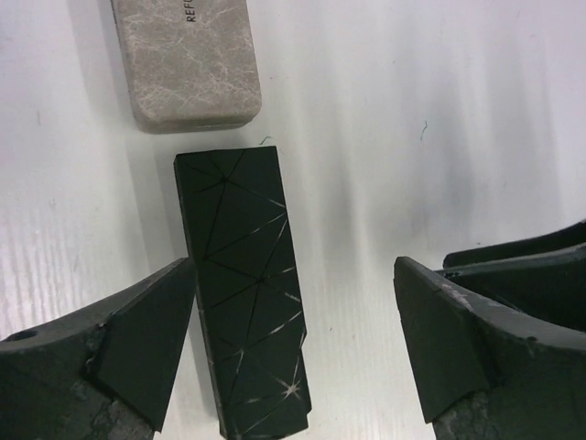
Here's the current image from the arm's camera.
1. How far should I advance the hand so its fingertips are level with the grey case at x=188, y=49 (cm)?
10
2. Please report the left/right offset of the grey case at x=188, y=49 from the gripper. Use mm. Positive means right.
-52
